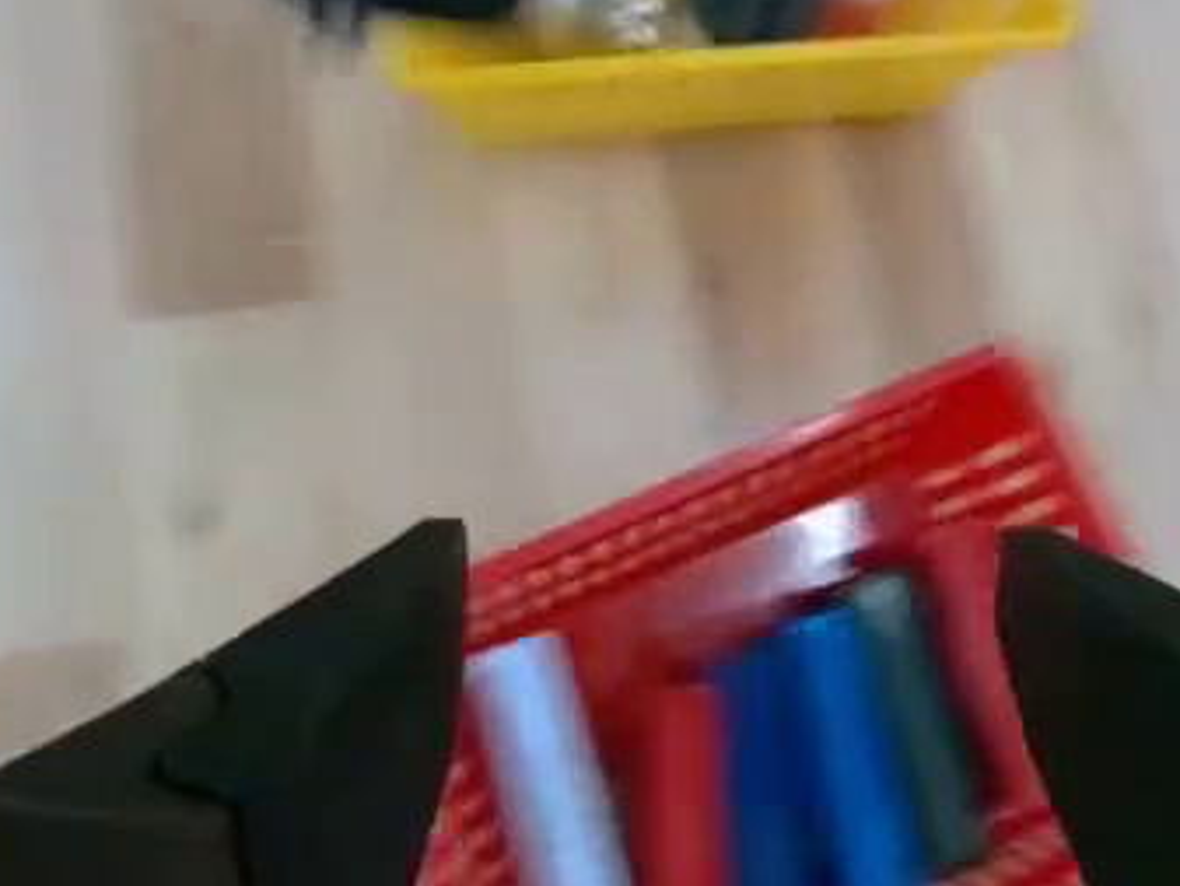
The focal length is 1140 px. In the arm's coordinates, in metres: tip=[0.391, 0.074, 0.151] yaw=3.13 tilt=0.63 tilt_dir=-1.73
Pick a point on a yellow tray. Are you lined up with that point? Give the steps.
Yellow tray: pixel (716, 75)
Going straight down, the gripper lands at: (601, 637)
Error right in the image ≈ 0.020 m
Error up in the image ≈ 0.117 m
Image right, in the arm's axes = (cos(yaw), sin(yaw)) = (cos(3.13), sin(3.13)) = (-1.000, 0.012)
Image up, in the arm's axes = (-sin(yaw), cos(yaw)) = (-0.012, -1.000)
Move = error right × image right + error up × image up = 0.020 × (-1.000, 0.012) + 0.117 × (-0.012, -1.000) = (-0.021, -0.117) m
Target = tip + move = (0.391, 0.074) + (-0.021, -0.117) = (0.370, -0.043) m
Length of the move = √((-0.021)² + (-0.117)²) = 0.119 m
Lined up (within 0.02 m)? 0.119 ≥ 0.02, so no
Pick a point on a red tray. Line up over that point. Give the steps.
Red tray: pixel (1017, 457)
Going straight down, the gripper lands at: (601, 637)
Error right in the image ≈ 0.082 m
Error up in the image ≈ 0.035 m
Image right, in the arm's axes = (cos(yaw), sin(yaw)) = (cos(3.13), sin(3.13)) = (-1.000, 0.012)
Image up, in the arm's axes = (-sin(yaw), cos(yaw)) = (-0.012, -1.000)
Move = error right × image right + error up × image up = 0.082 × (-1.000, 0.012) + 0.035 × (-0.012, -1.000) = (-0.082, -0.034) m
Target = tip + move = (0.391, 0.074) + (-0.082, -0.034) = (0.309, 0.040) m
Length of the move = √((-0.082)² + (-0.034)²) = 0.089 m
Lined up already (within 0.02 m)? 0.089 ≥ 0.02, so no
